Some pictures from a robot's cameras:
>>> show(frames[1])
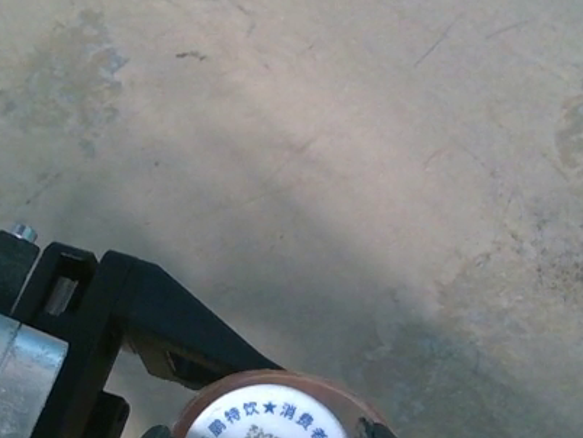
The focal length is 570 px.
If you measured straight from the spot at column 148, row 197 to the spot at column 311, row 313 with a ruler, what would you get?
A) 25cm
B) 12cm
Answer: B) 12cm
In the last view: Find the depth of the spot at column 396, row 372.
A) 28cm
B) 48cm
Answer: A) 28cm
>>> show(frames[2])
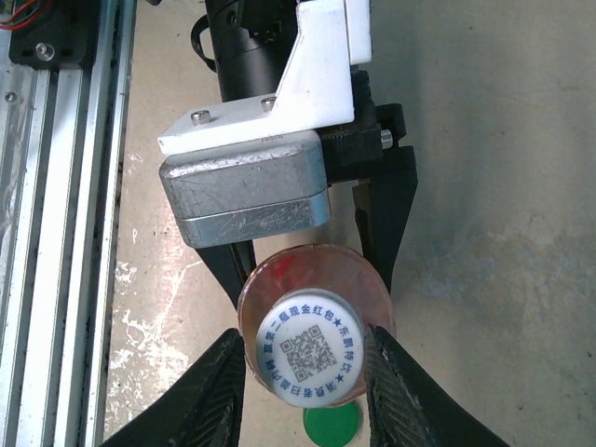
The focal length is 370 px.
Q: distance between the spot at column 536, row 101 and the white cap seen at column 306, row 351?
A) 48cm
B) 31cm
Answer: B) 31cm
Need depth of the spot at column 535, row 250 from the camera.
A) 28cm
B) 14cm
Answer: A) 28cm
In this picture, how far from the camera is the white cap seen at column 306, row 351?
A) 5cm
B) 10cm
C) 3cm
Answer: B) 10cm
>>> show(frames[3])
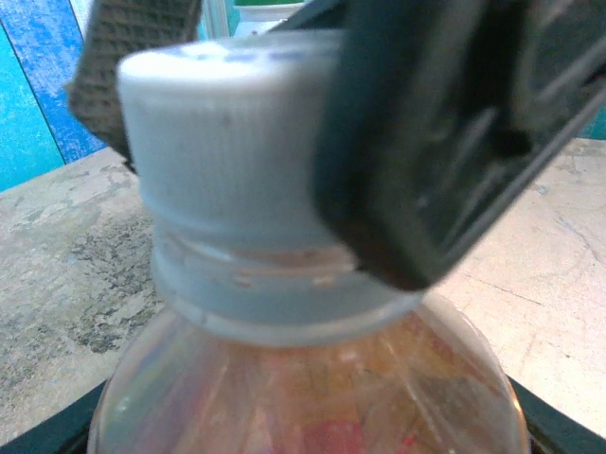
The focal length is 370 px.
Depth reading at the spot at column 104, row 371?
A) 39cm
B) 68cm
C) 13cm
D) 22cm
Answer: D) 22cm
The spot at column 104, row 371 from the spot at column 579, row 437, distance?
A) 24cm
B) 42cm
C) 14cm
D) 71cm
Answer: A) 24cm
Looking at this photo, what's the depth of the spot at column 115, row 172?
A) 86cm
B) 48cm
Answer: B) 48cm
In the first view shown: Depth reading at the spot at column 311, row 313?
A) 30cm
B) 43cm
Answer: A) 30cm
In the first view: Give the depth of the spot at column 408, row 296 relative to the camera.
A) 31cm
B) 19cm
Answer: A) 31cm
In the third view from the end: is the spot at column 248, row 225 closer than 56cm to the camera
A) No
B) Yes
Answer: B) Yes
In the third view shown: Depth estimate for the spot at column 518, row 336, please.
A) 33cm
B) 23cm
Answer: B) 23cm
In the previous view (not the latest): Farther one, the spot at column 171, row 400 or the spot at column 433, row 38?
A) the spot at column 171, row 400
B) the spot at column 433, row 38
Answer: B) the spot at column 433, row 38
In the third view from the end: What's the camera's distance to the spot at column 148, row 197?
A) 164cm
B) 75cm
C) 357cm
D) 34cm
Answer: D) 34cm
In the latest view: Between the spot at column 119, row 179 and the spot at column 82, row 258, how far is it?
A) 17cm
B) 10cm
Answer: A) 17cm
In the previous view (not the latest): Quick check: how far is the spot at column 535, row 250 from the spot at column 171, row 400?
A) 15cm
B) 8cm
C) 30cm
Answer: C) 30cm
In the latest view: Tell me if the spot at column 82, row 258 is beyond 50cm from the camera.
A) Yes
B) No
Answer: B) No
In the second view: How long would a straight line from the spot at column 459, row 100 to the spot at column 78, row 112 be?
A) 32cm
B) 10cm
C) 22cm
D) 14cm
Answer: A) 32cm
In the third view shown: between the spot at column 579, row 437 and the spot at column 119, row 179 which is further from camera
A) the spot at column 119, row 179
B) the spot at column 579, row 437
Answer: A) the spot at column 119, row 179
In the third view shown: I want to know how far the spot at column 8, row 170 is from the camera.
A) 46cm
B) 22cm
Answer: A) 46cm
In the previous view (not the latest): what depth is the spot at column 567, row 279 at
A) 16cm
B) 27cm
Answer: B) 27cm
